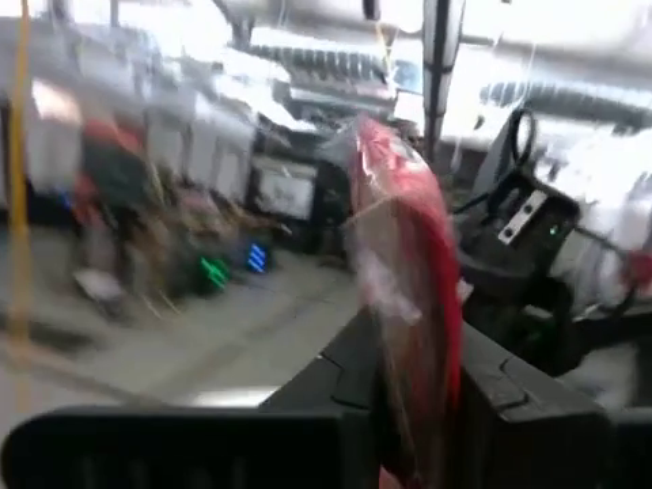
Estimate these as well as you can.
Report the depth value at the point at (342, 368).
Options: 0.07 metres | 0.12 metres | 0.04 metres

0.07 metres

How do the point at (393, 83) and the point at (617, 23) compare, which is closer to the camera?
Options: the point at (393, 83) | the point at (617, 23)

the point at (617, 23)

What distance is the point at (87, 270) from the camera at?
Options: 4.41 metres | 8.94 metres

4.41 metres

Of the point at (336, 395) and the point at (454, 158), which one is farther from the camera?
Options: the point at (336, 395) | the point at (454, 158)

the point at (454, 158)

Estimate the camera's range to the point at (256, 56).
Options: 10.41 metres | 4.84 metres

4.84 metres

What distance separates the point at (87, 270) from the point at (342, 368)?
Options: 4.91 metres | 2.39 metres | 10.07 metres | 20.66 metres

4.91 metres

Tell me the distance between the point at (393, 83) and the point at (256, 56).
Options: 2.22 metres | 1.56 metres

1.56 metres

